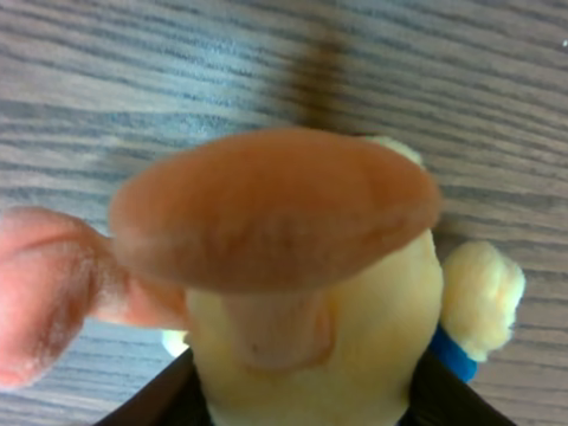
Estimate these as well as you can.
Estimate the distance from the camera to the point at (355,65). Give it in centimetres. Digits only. 10.4
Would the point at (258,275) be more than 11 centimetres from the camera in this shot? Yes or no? no
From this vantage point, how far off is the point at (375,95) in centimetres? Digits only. 10.7
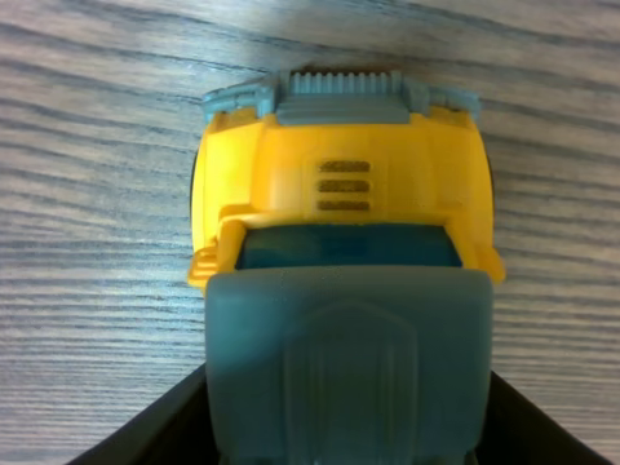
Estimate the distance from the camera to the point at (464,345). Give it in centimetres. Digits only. 5.9
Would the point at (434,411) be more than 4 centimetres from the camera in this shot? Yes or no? yes
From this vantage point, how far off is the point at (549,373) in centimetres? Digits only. 14.0
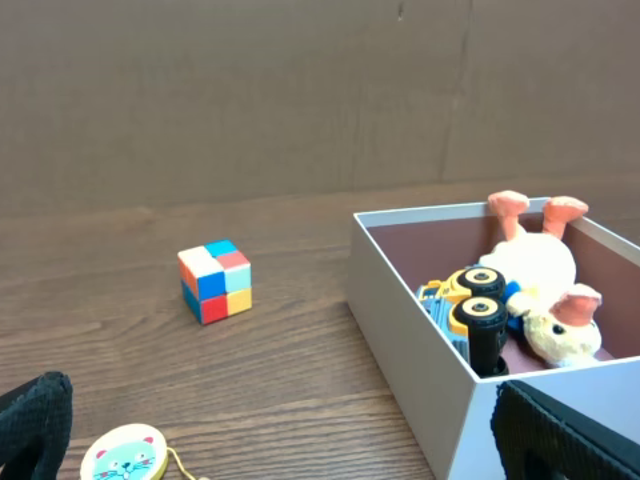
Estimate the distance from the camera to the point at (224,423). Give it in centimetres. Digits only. 28.7
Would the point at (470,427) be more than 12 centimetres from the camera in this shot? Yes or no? yes
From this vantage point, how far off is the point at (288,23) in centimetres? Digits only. 52.1
